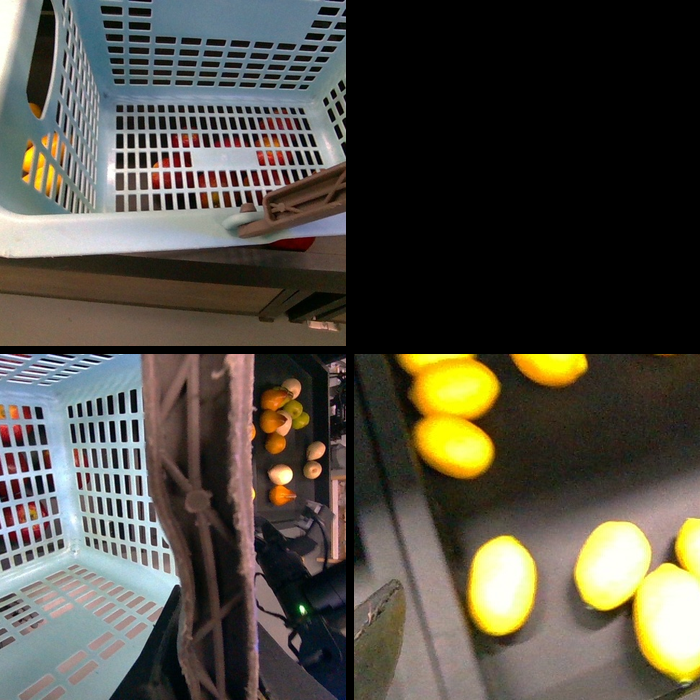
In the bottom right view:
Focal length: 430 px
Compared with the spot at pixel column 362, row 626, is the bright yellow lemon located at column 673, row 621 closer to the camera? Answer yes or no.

no

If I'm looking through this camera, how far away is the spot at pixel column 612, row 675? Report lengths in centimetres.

35.0 cm

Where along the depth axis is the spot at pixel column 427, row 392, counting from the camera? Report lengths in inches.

16.6 in

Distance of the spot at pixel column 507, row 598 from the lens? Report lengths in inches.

13.0 in

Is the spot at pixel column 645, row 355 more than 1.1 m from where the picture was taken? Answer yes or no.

no

